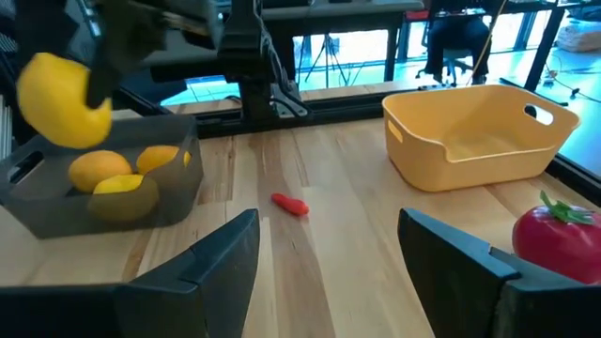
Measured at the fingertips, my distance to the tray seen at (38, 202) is 34.4 cm.
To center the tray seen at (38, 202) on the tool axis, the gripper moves 28.3 cm left and 8.2 cm down.
